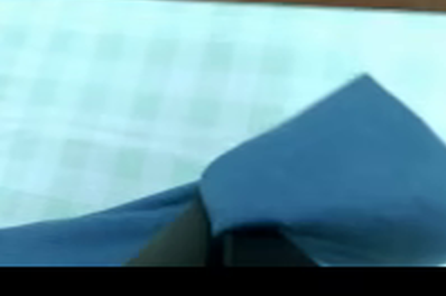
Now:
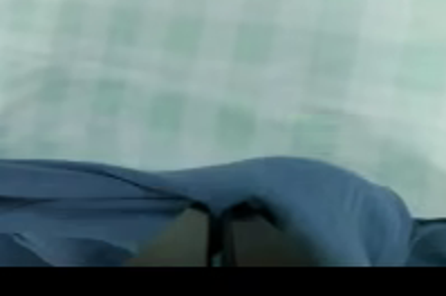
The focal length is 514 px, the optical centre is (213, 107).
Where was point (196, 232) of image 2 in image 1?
on the gripper
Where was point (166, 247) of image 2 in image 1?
on the gripper
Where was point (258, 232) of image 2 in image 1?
on the gripper
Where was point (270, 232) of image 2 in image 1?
on the gripper
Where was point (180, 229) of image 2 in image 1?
on the gripper
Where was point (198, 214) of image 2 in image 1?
on the gripper
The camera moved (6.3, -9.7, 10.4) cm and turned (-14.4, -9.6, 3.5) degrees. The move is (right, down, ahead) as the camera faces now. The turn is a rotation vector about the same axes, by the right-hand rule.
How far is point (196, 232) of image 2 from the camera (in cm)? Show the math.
Same point in image 1: it moves with the camera, so can't triangulate
Estimated depth ≈ 15.4 cm
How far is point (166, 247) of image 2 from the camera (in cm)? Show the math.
Same point in image 1: it moves with the camera, so can't triangulate
Estimated depth ≈ 14.2 cm
